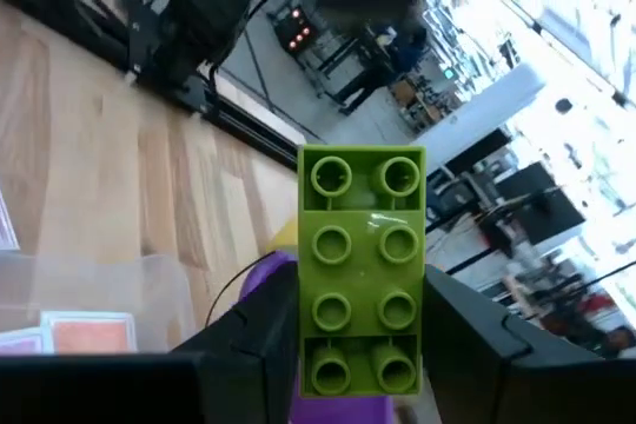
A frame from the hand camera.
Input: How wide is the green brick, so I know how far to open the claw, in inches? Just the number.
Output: 1.2
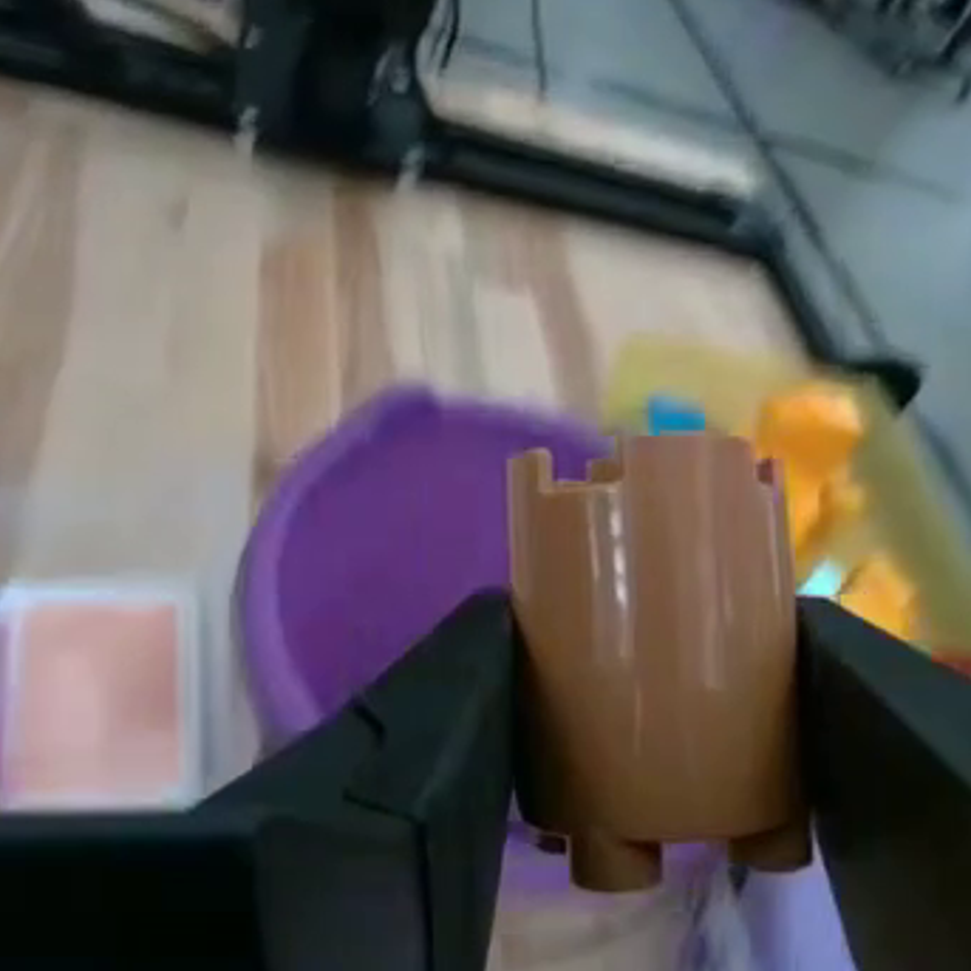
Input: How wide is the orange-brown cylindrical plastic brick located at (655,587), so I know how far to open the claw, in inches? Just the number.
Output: 1.1
